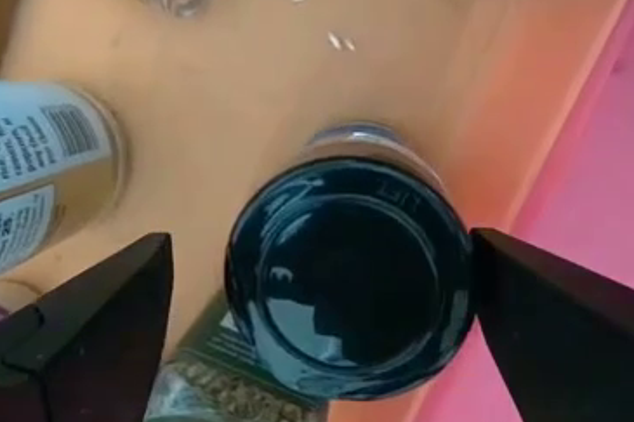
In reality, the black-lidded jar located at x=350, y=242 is 1.6 inches wide.
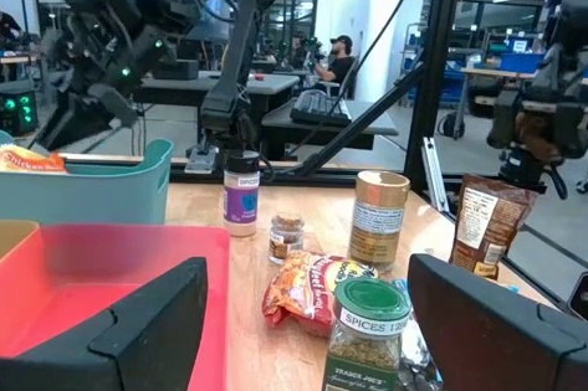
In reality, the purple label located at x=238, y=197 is 1.7 inches wide.
